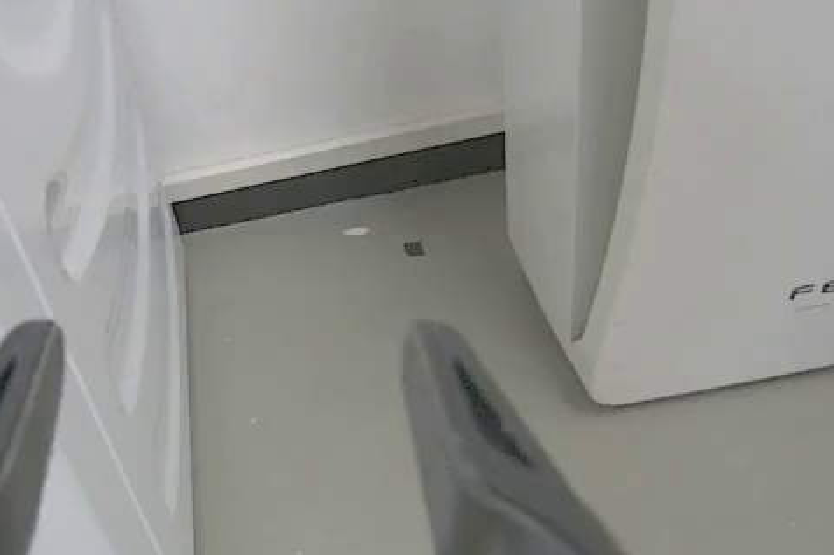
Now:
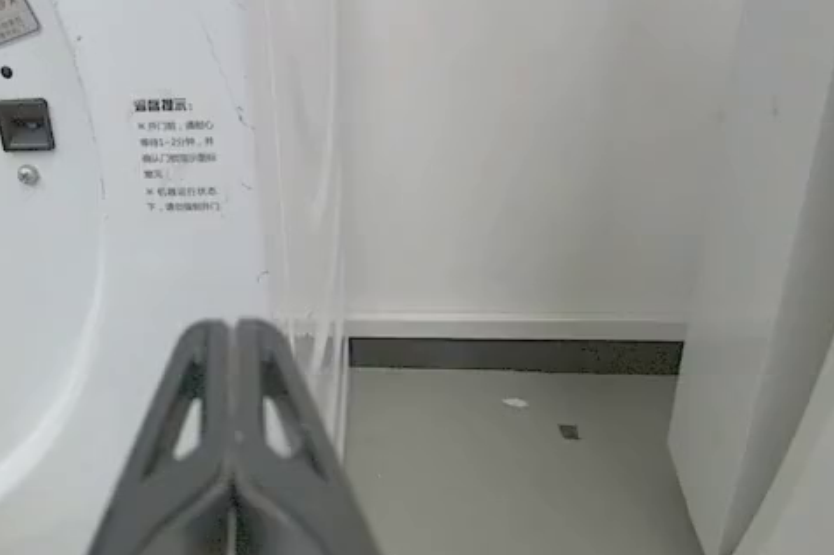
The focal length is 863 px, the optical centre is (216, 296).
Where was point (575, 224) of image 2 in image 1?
[377, 27]
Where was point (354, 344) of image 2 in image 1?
[178, 209]
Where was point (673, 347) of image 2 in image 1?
[496, 139]
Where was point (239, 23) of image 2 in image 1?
out of view
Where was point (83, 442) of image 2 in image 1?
out of view
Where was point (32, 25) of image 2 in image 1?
out of view
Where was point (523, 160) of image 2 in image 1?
out of view
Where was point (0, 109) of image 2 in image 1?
out of view
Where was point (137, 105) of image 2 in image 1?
out of view
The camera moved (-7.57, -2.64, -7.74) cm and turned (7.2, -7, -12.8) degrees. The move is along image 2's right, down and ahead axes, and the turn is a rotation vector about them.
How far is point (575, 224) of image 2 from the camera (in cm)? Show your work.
Same point in image 1: (377, 27)
Lens distortion: small
Without the rotation = (377, 27) rotated by (-7.2, 7, 12.8) degrees = (527, 188)
Parallax in x = 527 - 575 = -48 px
Pixels from centre = 527 - 216 = 311 px
Depth = (focal length × move right - pixels from centre × move ahead) / parallax = (863 × (-7.57) - 311 × (-7.74)) / (-48) = (-6532.91 - (-2407.14)) / (-48) = -4125.77 / (-48) = 86.0 cm
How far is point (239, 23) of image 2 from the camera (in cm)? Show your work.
Same point in image 1: out of view, so can't triangulate
Depth ≈ 30.2 cm
